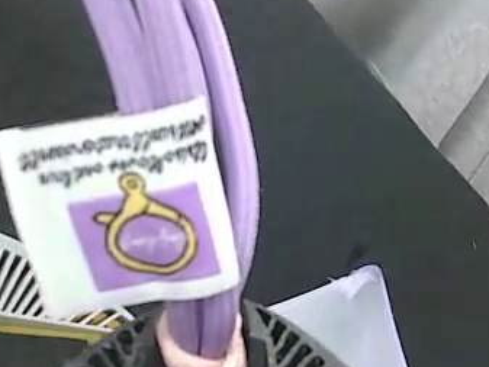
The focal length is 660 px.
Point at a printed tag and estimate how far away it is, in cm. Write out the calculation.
Pixel: (115, 196)
Edges: (102, 117), (132, 303)
Size in the image = sqrt((132 - 102)**2 + (303 - 117)**2) = 188 px
Physical size ~ 2.8 cm
Distance = focal length * physical size / size in the image = 660 * 2.8 / 188 = 9.8 cm
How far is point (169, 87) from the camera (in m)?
0.097
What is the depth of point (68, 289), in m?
0.098
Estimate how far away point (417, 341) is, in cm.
38.4
